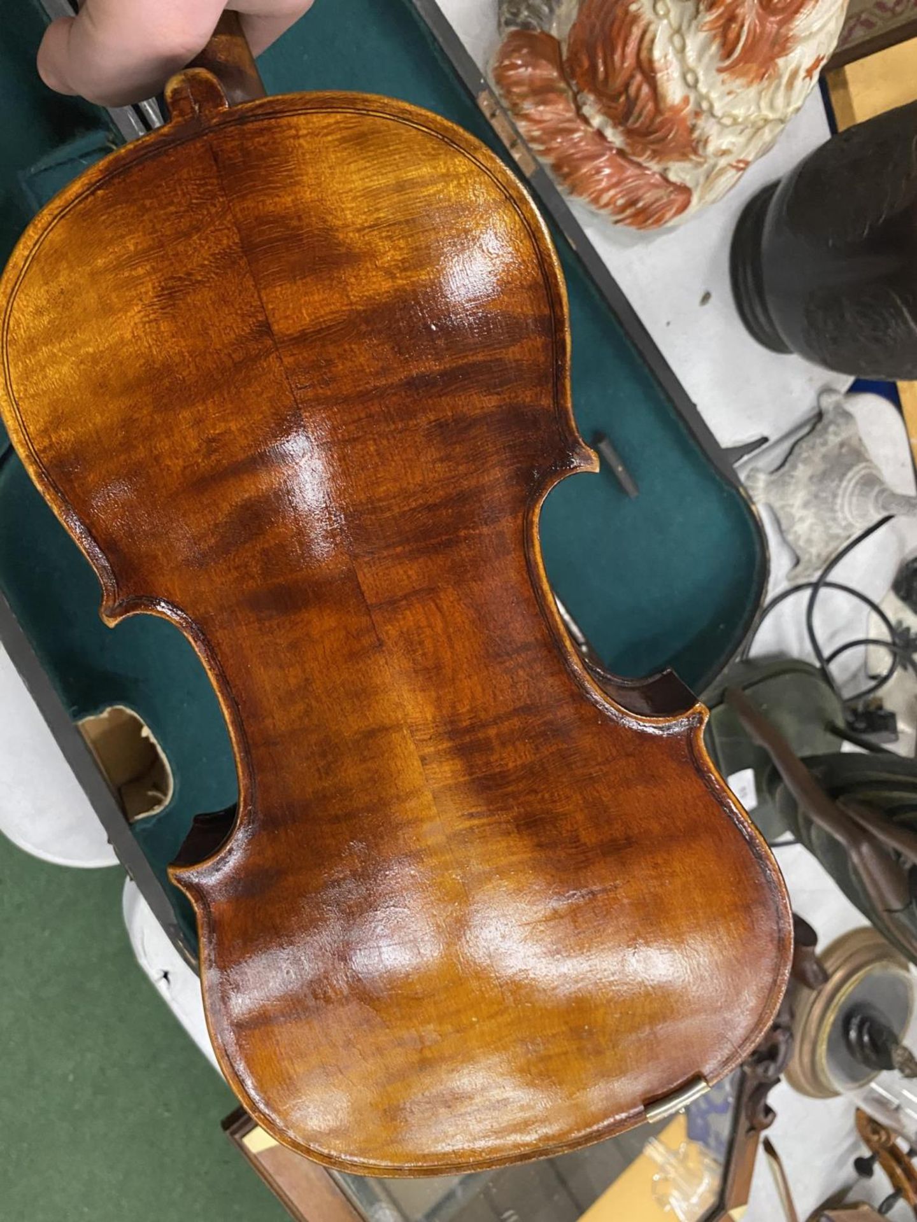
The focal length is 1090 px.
<question>gripper aperture needed for the violin neck seen at x=231, y=60 (metres)? Answer in JSON.</question>
<answer>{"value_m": 0.022}</answer>
